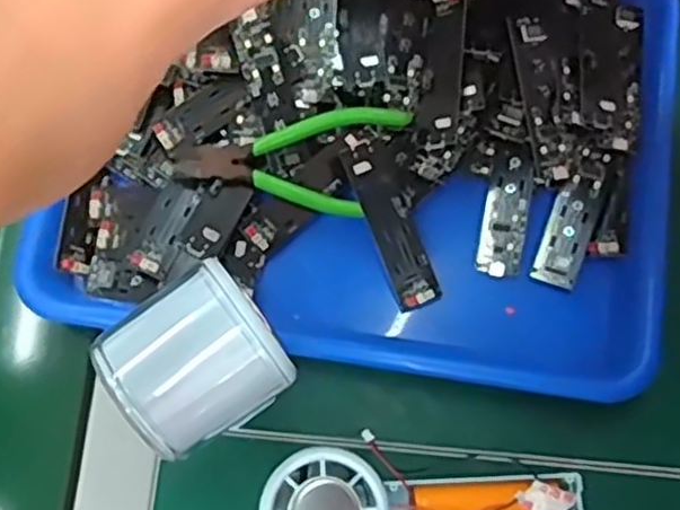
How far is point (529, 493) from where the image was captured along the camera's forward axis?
36.7cm

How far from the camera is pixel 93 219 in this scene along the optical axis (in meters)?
0.434

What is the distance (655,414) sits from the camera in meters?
0.409

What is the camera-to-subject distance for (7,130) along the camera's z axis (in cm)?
12.5

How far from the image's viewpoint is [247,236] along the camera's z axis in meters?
0.428

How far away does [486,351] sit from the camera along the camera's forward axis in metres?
0.409

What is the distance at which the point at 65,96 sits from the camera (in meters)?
0.134

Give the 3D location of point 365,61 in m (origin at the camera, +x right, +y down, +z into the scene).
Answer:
(0.014, -0.106, 0.434)

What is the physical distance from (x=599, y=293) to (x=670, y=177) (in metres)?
0.076

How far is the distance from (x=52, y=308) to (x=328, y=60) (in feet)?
0.658

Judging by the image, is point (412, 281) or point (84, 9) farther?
point (412, 281)

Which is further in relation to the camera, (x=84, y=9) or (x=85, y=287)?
(x=85, y=287)

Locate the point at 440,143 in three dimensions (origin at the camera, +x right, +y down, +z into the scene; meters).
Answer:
(0.054, -0.060, 0.424)

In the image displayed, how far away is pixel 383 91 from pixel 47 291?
21.1 centimetres

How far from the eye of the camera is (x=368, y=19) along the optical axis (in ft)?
1.451

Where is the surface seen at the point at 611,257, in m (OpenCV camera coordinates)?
(0.144, 0.002, 0.416)

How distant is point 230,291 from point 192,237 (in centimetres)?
15.0

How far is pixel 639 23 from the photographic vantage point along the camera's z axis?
44.5 cm

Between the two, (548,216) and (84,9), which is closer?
(84,9)

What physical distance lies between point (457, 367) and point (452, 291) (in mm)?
41

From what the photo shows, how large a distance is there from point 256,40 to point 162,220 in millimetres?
110
